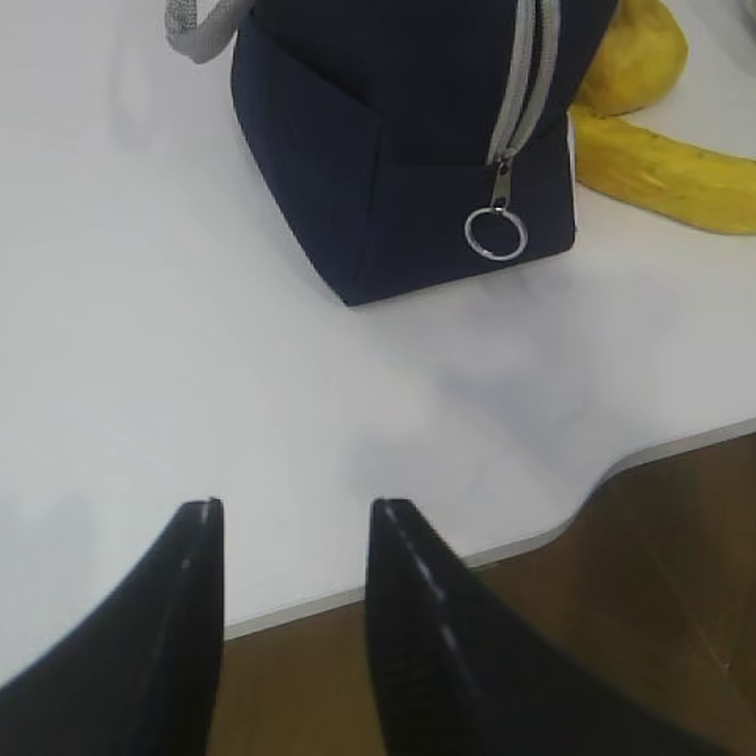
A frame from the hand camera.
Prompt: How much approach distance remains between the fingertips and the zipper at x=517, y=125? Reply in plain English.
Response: To be level with the zipper at x=517, y=125, the gripper must still advance 26.0 centimetres.

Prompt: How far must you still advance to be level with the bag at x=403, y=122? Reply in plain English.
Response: The approach depth from the fingertips to the bag is about 25.3 centimetres.

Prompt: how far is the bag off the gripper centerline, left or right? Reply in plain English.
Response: Lining my fingers up with the bag takes a sideways move of 4.9 centimetres to the right.

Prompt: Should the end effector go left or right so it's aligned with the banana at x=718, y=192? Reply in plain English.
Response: Relative to my fingers, the banana at x=718, y=192 is on my right.

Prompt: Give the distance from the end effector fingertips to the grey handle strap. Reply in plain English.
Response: From the fingertips, the distance to the grey handle strap comes to 32.2 centimetres.

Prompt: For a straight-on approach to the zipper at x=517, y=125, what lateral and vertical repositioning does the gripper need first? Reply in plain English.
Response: The horizontal and vertical correction to target the zipper at x=517, y=125 is 10.1 centimetres to the right and 4.6 centimetres up.

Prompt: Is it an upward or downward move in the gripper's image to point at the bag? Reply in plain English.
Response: For the fingers to point right at the bag, the wrist-cam view says move up.

